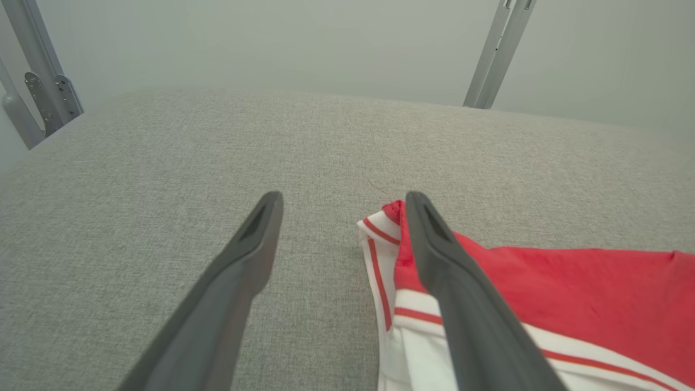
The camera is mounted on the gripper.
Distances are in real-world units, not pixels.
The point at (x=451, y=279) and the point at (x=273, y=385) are 0.120 metres apart.
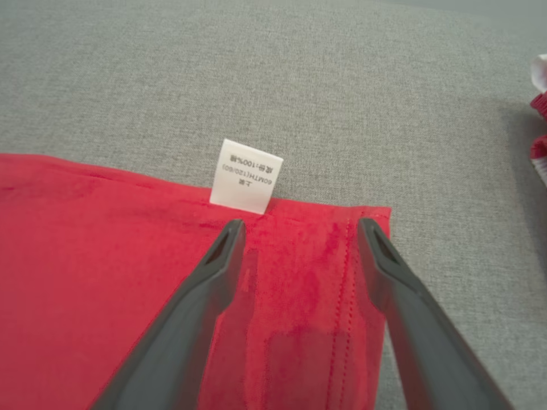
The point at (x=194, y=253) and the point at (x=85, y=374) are 0.062 metres apart.
